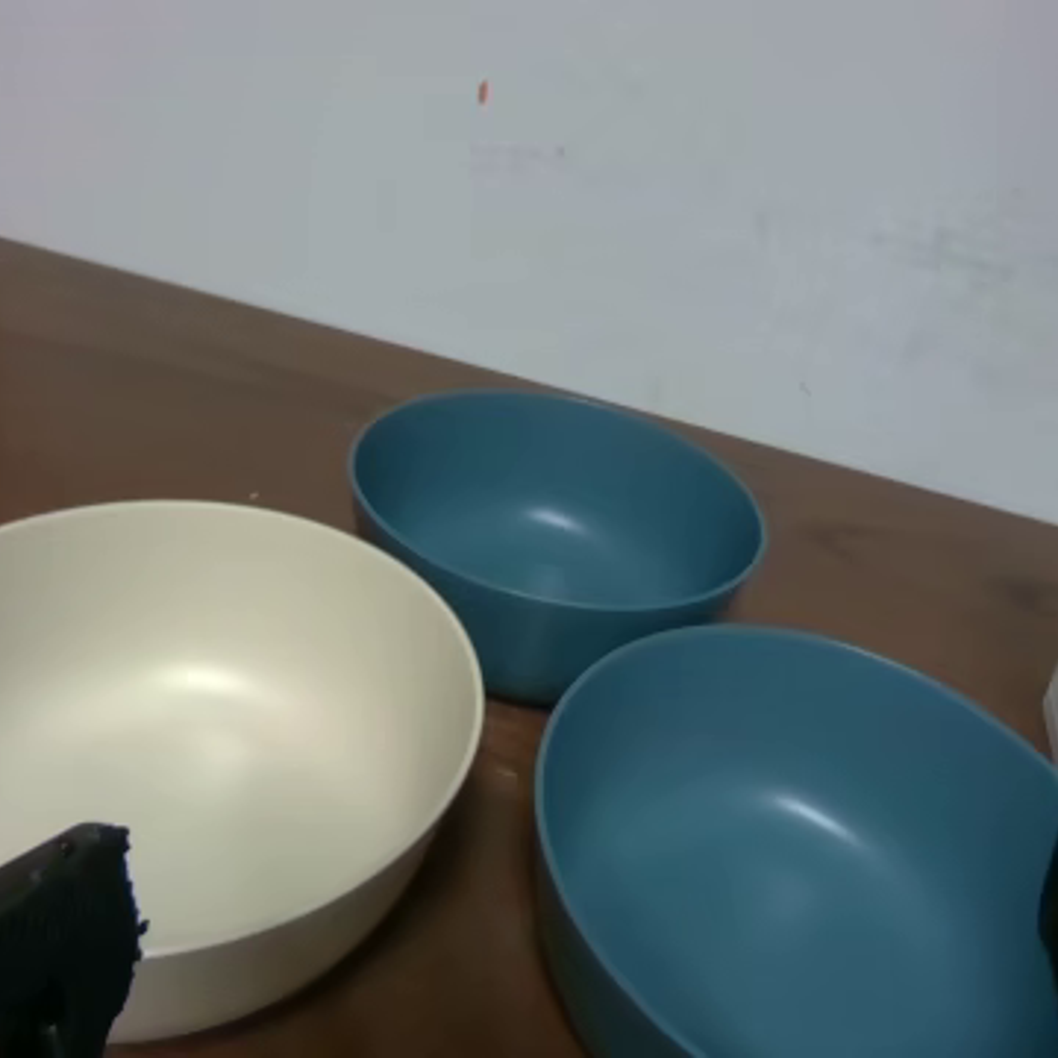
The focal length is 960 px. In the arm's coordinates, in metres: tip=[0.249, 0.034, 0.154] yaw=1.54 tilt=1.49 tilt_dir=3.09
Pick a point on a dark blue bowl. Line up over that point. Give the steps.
Dark blue bowl: pixel (568, 518)
Where the gripper would land: below the image
Gap right in the image ≈ 0.034 m
Gap up in the image ≈ 0.338 m
Image right, in the arm's axes = (cos(yaw), sin(yaw)) = (cos(1.54), sin(1.54)) = (0.031, 1.000)
Image up, in the arm's axes = (-sin(yaw), cos(yaw)) = (-1.000, 0.031)
Move = gap right × image right + gap up × image up = 0.034 × (0.031, 1.000) + 0.338 × (-1.000, 0.031) = (-0.337, 0.044) m
Goal = tip + move = (0.249, 0.034) + (-0.337, 0.044) = (-0.088, 0.078) m
Length of the move = √((-0.337)² + 0.044²) = 0.340 m
Lined up already (within 0.02 m)? 0.340 ≥ 0.02, so no
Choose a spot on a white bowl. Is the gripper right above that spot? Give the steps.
White bowl: pixel (174, 671)
Where the gripper would land: below the image
Gap right in the image ≈ -0.103 m
Gap up in the image ≈ 0.188 m
Image right, in the arm's axes = (cos(yaw), sin(yaw)) = (cos(1.54), sin(1.54)) = (0.031, 1.000)
Image up, in the arm's axes = (-sin(yaw), cos(yaw)) = (-1.000, 0.031)
Move = gap right × image right + gap up × image up = -0.103 × (0.031, 1.000) + 0.188 × (-1.000, 0.031) = (-0.191, -0.097) m
Goal = tip + move = (0.249, 0.034) + (-0.191, -0.097) = (0.058, -0.063) m
Length of the move = √((-0.191)² + (-0.097)²) = 0.214 m
Lined up (within 0.02 m)? 0.214 ≥ 0.02, so no
